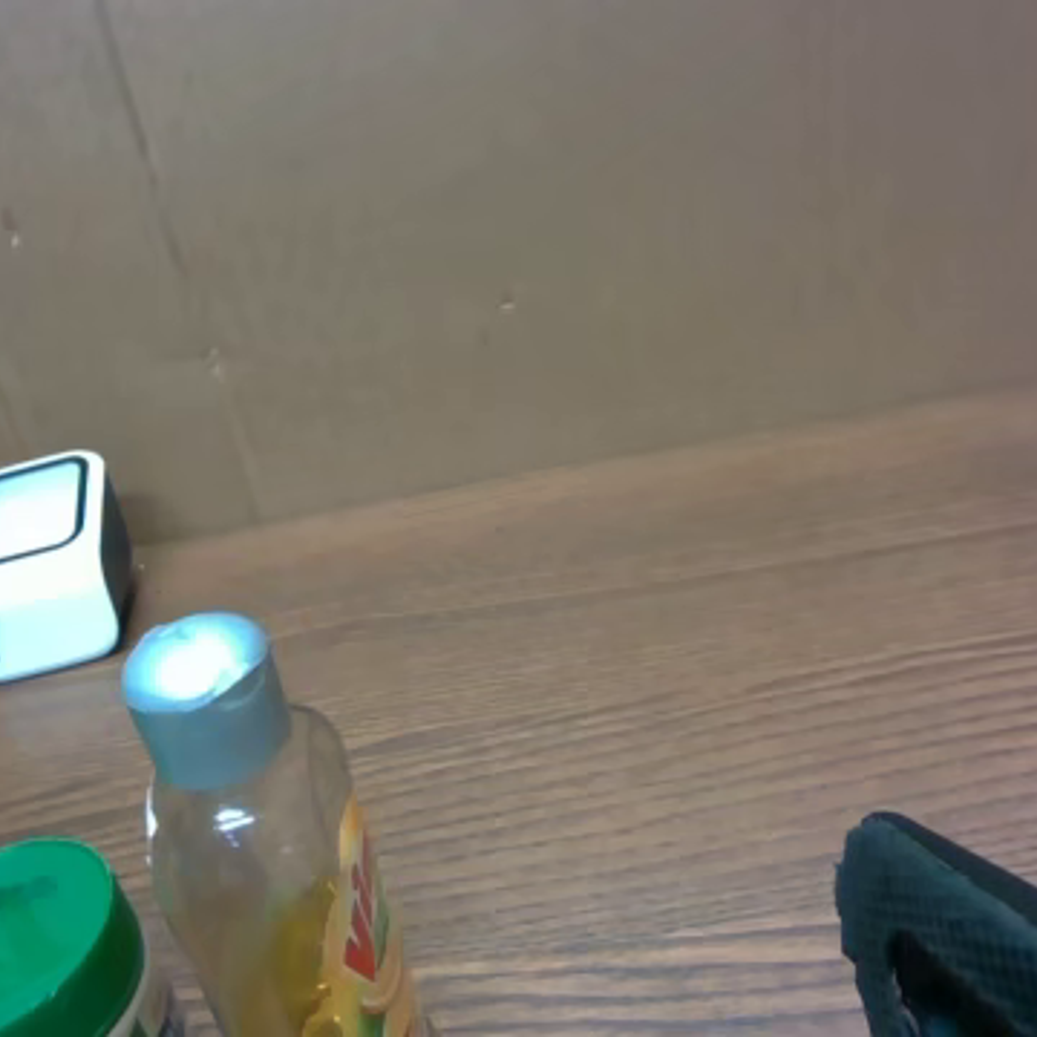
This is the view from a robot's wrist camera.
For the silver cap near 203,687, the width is 29mm.
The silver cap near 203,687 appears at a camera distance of 183mm.
